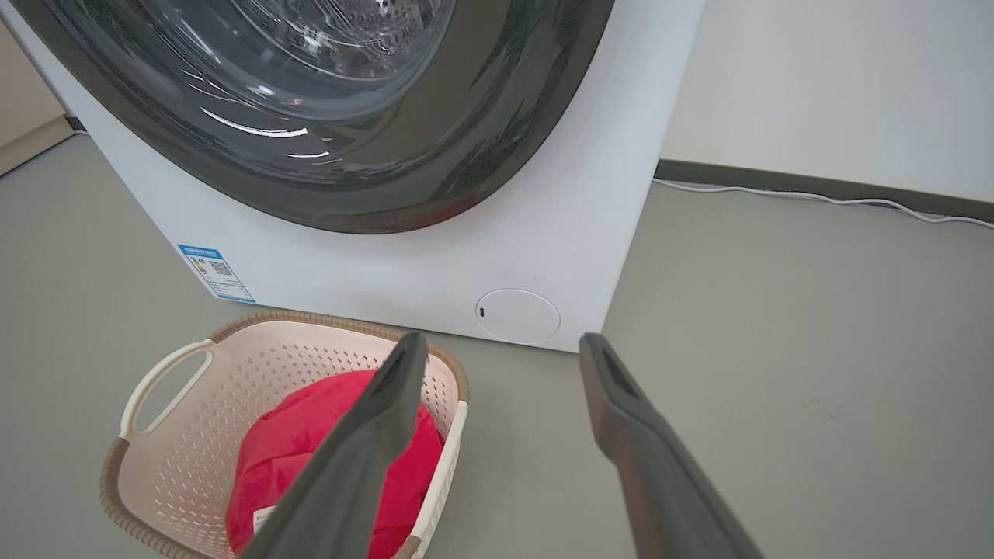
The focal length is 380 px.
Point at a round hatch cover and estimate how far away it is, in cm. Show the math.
Position in the image: (517, 316)
Edge pixels: (476, 316), (560, 316)
Span in pixels = 560 - 476 = 84 px
Actual span ~ 12.0 cm
Depth = focal length * actual span / span in pixels = 380 * 12.0 / 84 = 54.3 cm
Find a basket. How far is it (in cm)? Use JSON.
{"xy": [202, 435], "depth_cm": 40.4}
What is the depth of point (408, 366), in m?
0.091
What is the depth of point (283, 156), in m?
0.366
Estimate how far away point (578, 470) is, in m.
0.490
